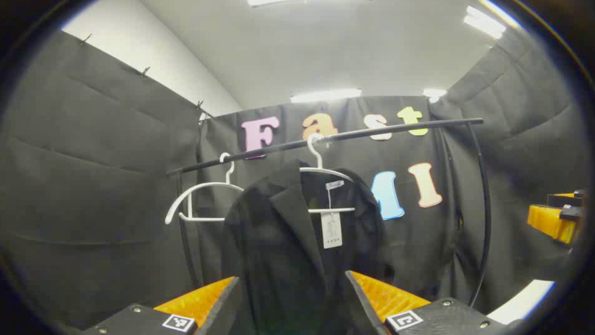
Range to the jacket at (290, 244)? 0.317 m
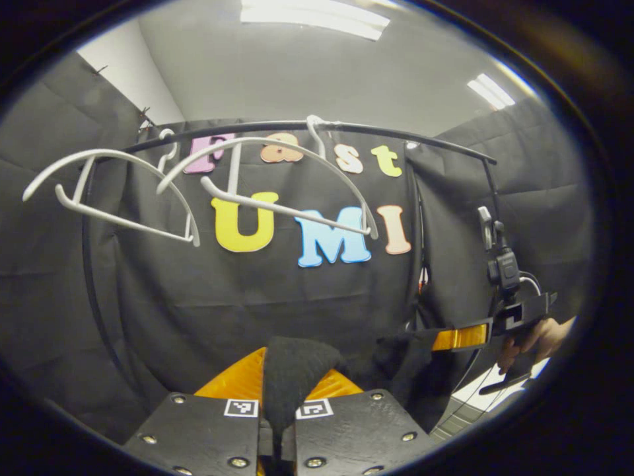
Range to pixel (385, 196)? 1.104 m
